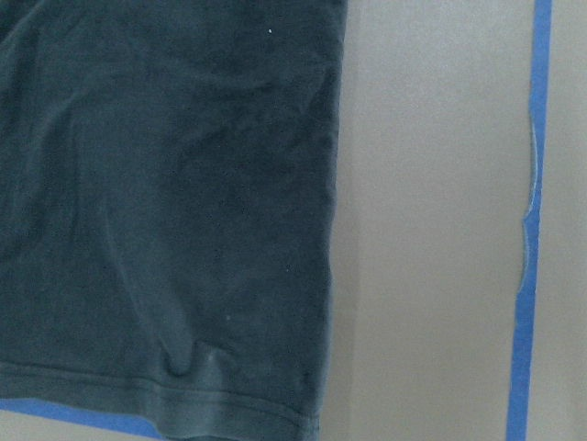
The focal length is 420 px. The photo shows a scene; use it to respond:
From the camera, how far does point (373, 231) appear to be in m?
0.24

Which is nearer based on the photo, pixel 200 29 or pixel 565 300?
pixel 565 300

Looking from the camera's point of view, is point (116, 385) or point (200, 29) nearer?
point (116, 385)

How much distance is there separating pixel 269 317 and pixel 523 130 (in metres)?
0.18

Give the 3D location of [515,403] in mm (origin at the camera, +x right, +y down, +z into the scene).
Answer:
(116, 97, 223)

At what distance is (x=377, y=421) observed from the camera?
229 mm

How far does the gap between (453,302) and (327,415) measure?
0.09 metres

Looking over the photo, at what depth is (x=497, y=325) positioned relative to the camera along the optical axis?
0.751ft

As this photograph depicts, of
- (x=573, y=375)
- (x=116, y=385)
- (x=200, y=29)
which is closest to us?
(x=573, y=375)

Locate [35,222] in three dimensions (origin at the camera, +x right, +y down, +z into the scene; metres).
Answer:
(-0.161, 0.002, 0.262)

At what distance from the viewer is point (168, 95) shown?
10.39 inches

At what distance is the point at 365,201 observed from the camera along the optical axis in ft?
0.80

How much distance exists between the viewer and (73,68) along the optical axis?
10.76 inches

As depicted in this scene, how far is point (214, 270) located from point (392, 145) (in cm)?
12.6

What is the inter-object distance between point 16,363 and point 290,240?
0.18 m

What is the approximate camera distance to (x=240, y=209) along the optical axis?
0.817 feet

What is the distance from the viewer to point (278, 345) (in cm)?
23.4

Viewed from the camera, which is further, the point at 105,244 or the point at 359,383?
the point at 105,244

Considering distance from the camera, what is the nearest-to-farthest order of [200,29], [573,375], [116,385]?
1. [573,375]
2. [116,385]
3. [200,29]

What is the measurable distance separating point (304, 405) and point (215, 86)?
0.19 meters

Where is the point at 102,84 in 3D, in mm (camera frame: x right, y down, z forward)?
(-122, -86, 269)

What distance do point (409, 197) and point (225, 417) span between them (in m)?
0.16

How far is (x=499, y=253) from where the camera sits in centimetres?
23.4
